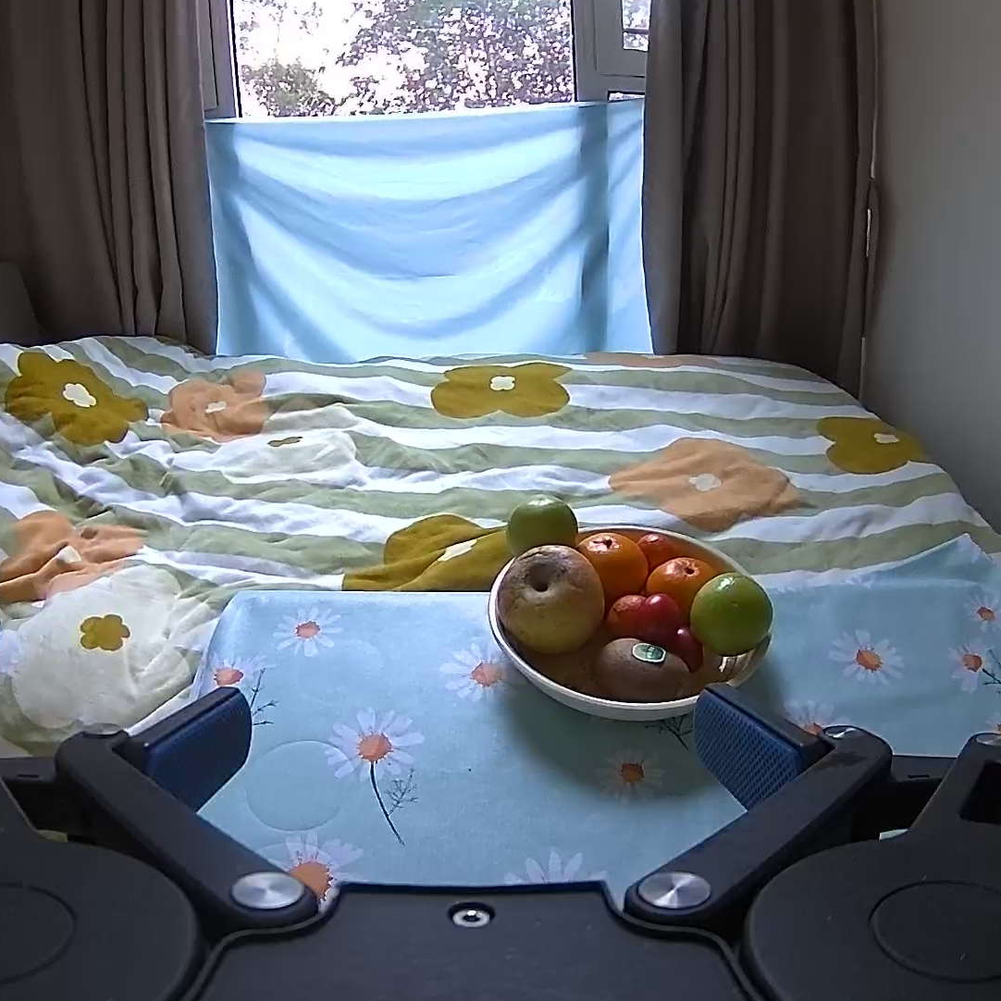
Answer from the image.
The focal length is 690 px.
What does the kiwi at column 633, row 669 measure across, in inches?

1.5in.

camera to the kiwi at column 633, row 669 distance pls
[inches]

16.4in.

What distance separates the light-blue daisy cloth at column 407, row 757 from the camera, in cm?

41.8cm.

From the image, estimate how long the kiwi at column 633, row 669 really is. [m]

0.062m.

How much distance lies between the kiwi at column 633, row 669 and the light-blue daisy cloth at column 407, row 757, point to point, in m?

0.151m.

